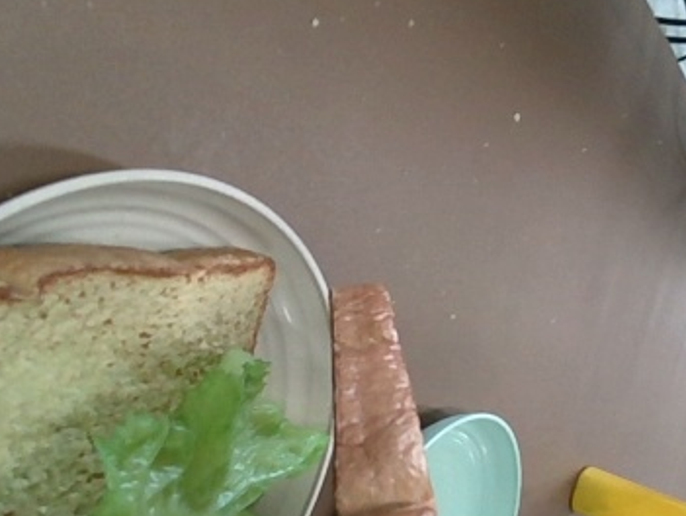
<question>Could you tell me how far apart the point at (128, 163) and the ruffled lettuce leaf at pixel (172, 515) really are? I need it in mm.</question>
<answer>117 millimeters</answer>
<question>What's the depth to the ruffled lettuce leaf at pixel (172, 515)? I need it in mm.</question>
<answer>251 millimeters</answer>
<question>Where along the depth axis is the point at (489, 63), counting from the camera? I need it in mm.</question>
<answer>419 millimeters</answer>
<question>Give the 3D distance separating the point at (423, 262) and the point at (489, 63). I need it in mm.</question>
<answer>116 millimeters</answer>
<question>how far is the point at (249, 77) from the point at (333, 317) in real life
I need it in mm.</question>
<answer>127 millimeters</answer>
<question>I'm trying to figure out if the point at (128, 163) or the point at (321, 174) is closer to the camera. Which?</question>
<answer>the point at (128, 163)</answer>
